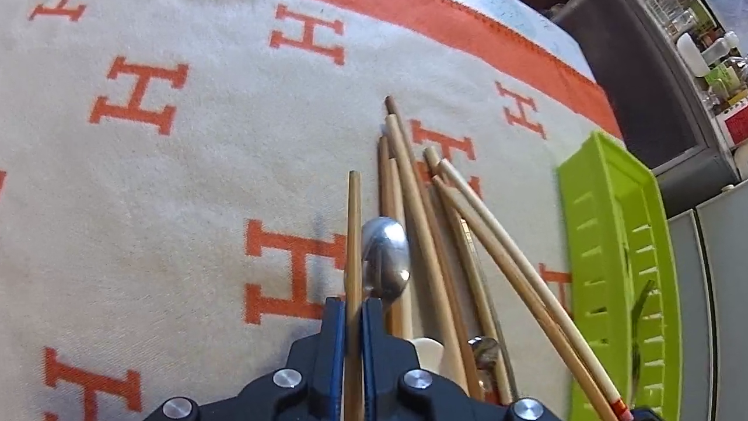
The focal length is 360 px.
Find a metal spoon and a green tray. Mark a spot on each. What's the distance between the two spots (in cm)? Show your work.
Metal spoon: pixel (385, 247), depth ≈ 15.1 cm
Green tray: pixel (615, 216), depth ≈ 18.4 cm
Gap across the image ≈ 15.2 cm
Depth gap = 18.4 − 15.1 = 3.3 cm
Total distance = √(gap across the image² + depth gap²) = √(15.2² + 3.3²) = 15.6 cm
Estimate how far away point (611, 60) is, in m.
0.643
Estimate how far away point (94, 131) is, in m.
0.134
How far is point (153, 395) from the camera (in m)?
0.109
